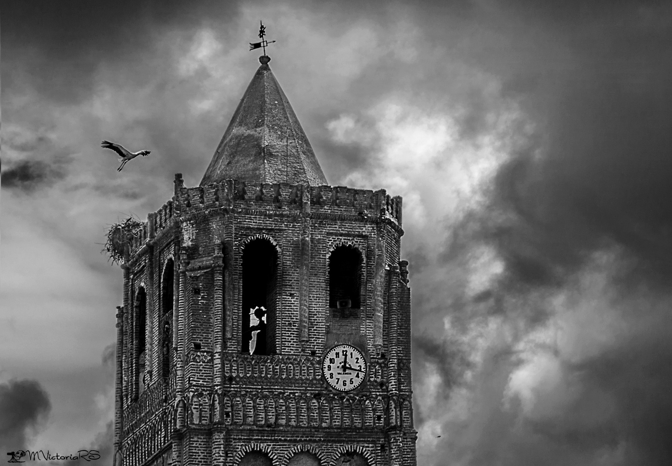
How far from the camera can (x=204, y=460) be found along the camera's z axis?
255 ft

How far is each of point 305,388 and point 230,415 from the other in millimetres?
2685

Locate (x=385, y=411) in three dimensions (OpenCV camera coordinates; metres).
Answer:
(1.63, 5.85, 79.94)

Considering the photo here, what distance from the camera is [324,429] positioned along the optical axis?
79.1 metres

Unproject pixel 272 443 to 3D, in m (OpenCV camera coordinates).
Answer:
(-2.03, 6.78, 78.56)

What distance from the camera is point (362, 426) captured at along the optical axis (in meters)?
79.6

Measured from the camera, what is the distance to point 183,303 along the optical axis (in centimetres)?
7969

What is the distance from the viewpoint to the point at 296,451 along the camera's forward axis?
78.8 metres

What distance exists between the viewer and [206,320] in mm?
79312

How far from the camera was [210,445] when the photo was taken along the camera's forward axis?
78.1 meters

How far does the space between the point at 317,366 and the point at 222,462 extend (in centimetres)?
457

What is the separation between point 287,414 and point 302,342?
2443 mm

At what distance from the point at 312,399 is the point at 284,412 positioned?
1.06 metres

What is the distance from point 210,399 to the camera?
78375 millimetres

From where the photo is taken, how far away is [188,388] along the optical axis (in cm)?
7838

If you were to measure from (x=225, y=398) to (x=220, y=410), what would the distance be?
0.47 metres

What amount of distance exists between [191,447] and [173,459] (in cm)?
82

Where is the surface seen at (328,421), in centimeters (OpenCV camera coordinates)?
(-26, 611, 7925)
